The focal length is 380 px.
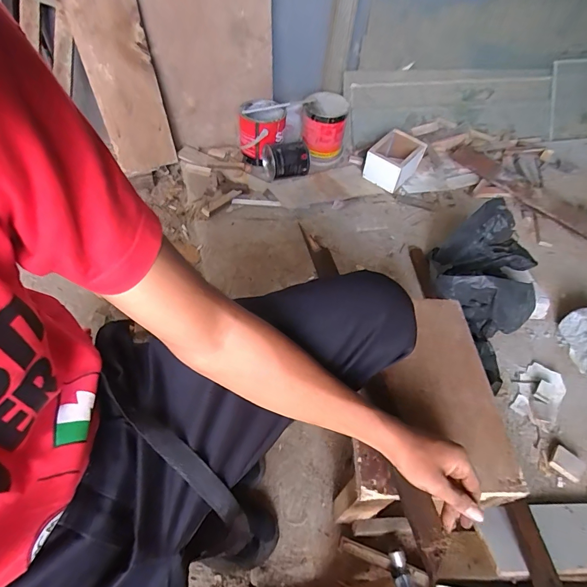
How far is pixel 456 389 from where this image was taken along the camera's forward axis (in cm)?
56.5

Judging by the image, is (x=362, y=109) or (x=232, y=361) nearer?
(x=232, y=361)

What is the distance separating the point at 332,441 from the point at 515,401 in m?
0.407

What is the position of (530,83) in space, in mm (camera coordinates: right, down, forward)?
(931, -824, 1479)

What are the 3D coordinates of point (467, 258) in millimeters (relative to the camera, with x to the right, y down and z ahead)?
(430, -87, 929)

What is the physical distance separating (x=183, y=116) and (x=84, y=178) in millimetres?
1121

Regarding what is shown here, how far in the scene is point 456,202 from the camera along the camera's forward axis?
1.235 meters

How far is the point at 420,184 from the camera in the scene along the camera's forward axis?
1259 millimetres

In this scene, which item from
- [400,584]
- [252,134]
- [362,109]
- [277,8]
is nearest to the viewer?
[400,584]

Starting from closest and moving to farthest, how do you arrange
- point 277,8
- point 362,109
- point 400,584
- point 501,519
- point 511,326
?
point 400,584, point 501,519, point 511,326, point 362,109, point 277,8

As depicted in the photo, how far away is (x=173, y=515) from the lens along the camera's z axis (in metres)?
0.371

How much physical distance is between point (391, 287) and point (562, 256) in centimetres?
91.6

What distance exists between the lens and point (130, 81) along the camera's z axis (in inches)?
42.01

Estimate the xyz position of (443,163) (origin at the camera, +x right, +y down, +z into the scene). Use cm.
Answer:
(54.9, -47.6, 138.1)

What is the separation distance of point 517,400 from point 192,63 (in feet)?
4.109

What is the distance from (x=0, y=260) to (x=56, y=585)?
27.8 centimetres

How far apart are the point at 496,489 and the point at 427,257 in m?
0.685

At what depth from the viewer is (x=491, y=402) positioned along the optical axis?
1.832 ft

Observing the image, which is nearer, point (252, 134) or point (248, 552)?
point (248, 552)

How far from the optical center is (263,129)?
3.784ft

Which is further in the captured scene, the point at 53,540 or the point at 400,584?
the point at 400,584

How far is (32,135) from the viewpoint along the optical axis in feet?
0.656

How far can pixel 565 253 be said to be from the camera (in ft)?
3.644
